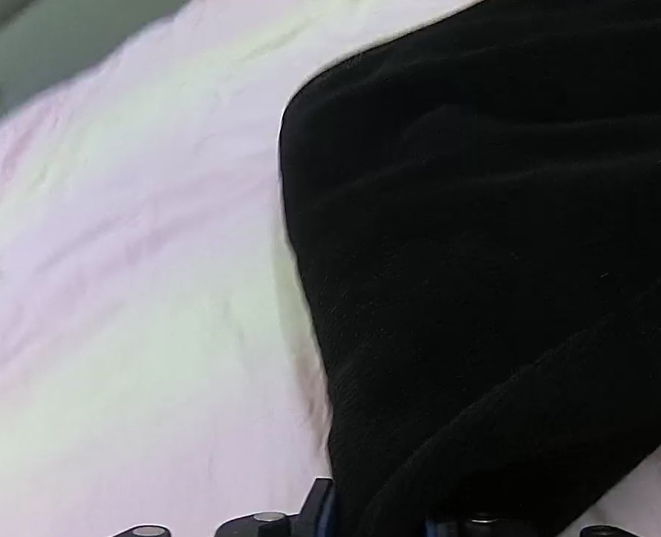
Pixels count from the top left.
I want the one farther from the camera, the point at (x=222, y=183) or the point at (x=243, y=395). The point at (x=222, y=183)
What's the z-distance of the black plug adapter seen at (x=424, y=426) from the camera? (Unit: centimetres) I can't spot any black plug adapter.
What's the depth to the pink bed cover seen at (x=64, y=284)? (Unit: centimetres) 42.4 centimeters
Depth to the point at (x=139, y=200), please. (Unit: centimetres) 46.4 centimeters
